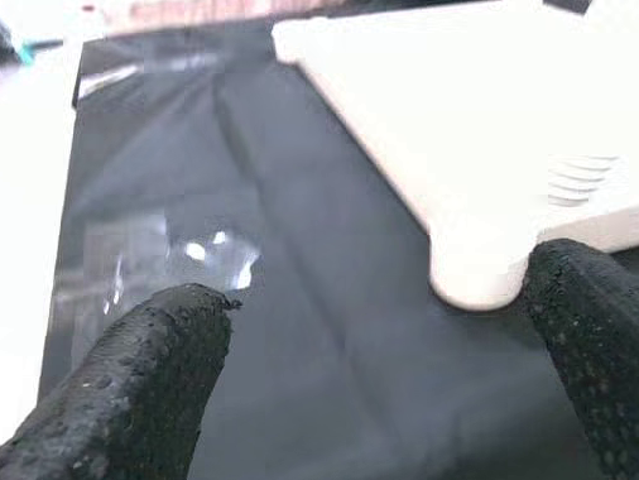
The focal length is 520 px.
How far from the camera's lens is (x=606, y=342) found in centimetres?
7.3

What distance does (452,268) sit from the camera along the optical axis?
0.27 metres

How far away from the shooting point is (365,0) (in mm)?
950

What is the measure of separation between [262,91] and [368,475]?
457mm

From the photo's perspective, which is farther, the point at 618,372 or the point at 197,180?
the point at 197,180

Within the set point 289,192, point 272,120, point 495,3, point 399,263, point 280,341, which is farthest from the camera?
point 495,3

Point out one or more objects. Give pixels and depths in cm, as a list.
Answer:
- tabletop [485,268]: 26.1 cm

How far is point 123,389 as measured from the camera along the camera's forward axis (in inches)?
2.53

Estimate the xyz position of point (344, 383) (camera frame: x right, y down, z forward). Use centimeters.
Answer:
(1.2, 7.0, 24.7)

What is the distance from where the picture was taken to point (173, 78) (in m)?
0.63

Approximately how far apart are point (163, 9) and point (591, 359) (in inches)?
47.43

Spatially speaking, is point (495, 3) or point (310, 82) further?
point (495, 3)

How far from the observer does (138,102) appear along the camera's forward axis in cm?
57.0

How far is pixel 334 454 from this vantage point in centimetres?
21.7

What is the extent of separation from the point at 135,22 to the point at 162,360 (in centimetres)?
119.0

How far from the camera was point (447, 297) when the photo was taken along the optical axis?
28.4 centimetres

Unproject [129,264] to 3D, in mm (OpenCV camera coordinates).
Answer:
(-122, 16, 338)

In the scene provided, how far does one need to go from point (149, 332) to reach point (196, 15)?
1.19 meters
